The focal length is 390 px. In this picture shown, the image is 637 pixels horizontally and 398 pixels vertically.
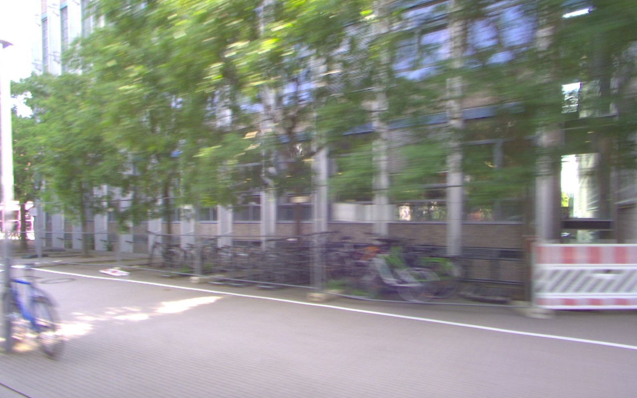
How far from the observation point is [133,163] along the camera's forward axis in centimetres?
1044

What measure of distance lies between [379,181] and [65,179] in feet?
30.5

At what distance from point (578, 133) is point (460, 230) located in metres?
6.63

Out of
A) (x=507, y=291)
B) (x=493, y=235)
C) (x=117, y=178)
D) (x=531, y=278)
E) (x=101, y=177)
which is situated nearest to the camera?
(x=531, y=278)

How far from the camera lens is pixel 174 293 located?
7.67 meters

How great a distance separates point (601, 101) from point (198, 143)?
702cm

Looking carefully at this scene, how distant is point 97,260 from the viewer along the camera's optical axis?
14.0m

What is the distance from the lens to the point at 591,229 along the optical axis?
1646 cm

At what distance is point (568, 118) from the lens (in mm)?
4779

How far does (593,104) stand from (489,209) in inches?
65.9

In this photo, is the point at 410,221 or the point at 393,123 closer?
the point at 393,123

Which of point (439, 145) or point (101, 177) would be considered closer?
point (439, 145)

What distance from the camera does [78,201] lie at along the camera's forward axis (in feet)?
34.5

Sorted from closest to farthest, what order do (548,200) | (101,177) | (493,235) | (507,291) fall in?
(507,291) → (101,177) → (548,200) → (493,235)

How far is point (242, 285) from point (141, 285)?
2.26m

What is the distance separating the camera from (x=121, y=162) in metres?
9.84

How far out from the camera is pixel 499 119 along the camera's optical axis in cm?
528

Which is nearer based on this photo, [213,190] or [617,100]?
[617,100]

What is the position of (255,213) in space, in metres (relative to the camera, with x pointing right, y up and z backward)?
(-3.02, -0.68, -18.73)

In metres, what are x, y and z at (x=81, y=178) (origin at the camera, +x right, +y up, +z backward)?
(-6.36, 0.52, -10.63)

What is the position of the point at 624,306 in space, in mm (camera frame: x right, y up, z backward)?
(4574, -1544, -5765)

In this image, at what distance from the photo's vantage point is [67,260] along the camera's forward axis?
13.8 m

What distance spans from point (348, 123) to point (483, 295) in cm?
434
